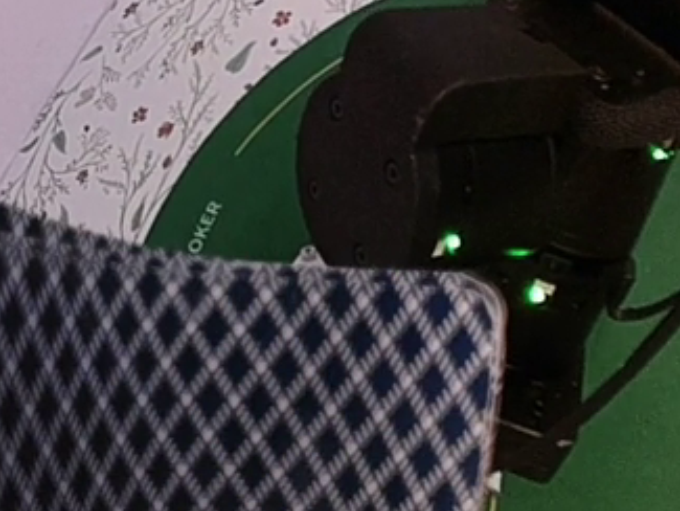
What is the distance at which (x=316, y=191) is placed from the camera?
0.20 metres

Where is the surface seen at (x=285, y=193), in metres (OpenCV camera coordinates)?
(-0.035, -0.040, 0.458)

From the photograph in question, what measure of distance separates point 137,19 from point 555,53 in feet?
1.77

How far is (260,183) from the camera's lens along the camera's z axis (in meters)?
0.47

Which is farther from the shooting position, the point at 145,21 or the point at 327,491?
the point at 145,21

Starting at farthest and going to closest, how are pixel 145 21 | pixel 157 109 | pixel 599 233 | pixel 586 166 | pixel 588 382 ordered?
pixel 145 21 > pixel 157 109 > pixel 588 382 > pixel 599 233 > pixel 586 166

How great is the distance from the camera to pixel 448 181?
16.0 cm

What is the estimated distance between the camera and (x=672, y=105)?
16.9 centimetres

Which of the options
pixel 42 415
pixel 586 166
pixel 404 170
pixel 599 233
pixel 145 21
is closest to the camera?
pixel 42 415

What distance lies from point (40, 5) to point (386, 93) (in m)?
0.56

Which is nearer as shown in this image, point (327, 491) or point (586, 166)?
point (327, 491)

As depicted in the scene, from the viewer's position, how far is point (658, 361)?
12.54 inches

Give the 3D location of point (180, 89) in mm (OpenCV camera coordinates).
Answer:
(-126, -133, 550)

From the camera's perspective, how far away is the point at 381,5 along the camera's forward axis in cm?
48.7

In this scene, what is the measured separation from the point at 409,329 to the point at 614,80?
13.7 cm

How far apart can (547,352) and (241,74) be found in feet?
1.18

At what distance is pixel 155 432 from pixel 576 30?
0.17m

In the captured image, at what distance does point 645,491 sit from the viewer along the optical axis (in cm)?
29.8

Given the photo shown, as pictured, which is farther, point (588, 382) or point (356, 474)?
point (588, 382)

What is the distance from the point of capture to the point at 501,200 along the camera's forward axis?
0.565ft

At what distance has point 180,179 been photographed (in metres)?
0.51

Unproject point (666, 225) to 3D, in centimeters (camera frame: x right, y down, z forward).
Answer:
(16.8, -1.3, 34.1)

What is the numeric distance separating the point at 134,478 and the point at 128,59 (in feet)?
1.99
